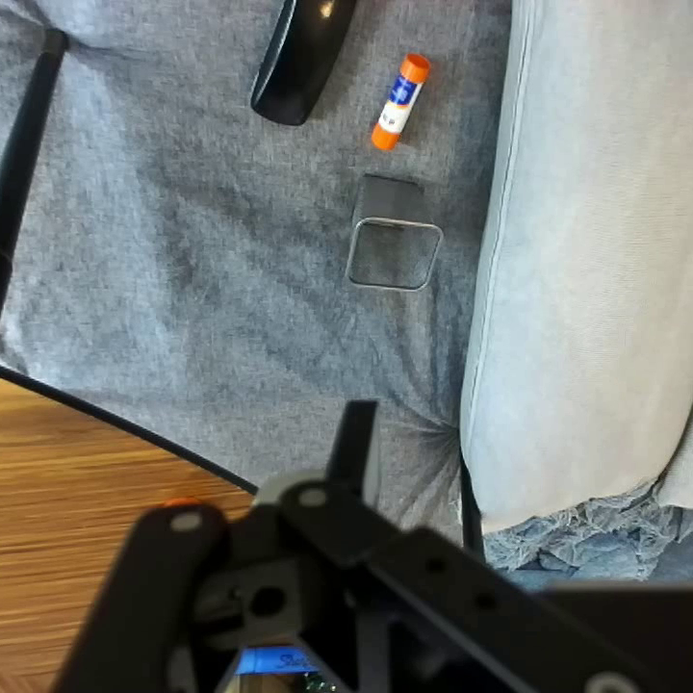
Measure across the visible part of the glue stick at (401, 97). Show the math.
True size ≈ 11.0 cm
Edge pixels: (380, 148), (420, 55)
Size in pixels = √((420 - 380)² + (148 - 55)²) = 101 px
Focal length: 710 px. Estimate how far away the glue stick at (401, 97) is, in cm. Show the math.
Depth = focal length × true size / size in pixels = 710 × 11.0 / 101 = 77.3 cm
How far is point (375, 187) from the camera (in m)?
0.835
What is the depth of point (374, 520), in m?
0.108
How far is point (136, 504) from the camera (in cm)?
39.8
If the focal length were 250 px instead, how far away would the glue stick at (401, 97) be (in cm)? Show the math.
Depth = focal length × true size / size in pixels = 250 × 11.0 / 101 = 27.2 cm
